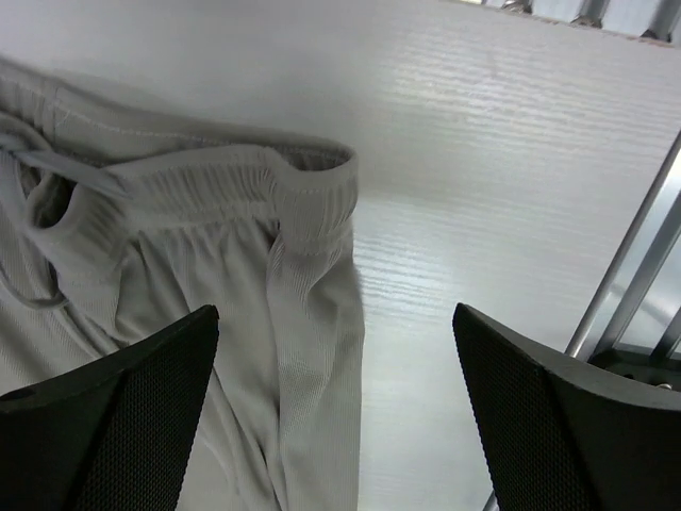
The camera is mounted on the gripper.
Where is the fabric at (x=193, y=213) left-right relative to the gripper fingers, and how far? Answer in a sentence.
It's 2.4 inches left.
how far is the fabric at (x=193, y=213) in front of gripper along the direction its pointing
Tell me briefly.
The fabric at (x=193, y=213): 2.0 inches.
